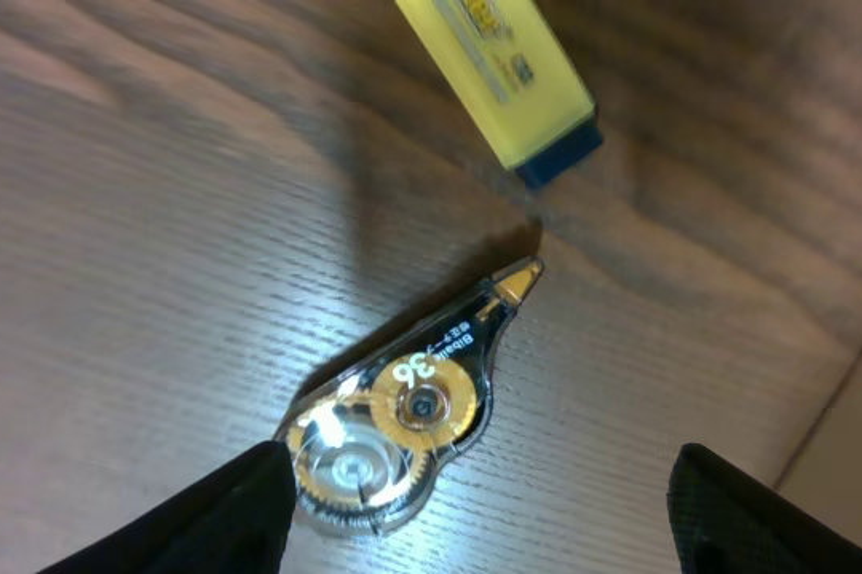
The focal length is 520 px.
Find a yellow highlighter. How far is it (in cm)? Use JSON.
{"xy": [486, 37], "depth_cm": 11.5}
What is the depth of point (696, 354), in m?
0.155
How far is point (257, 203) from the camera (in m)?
0.135
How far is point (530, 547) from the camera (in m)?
0.173
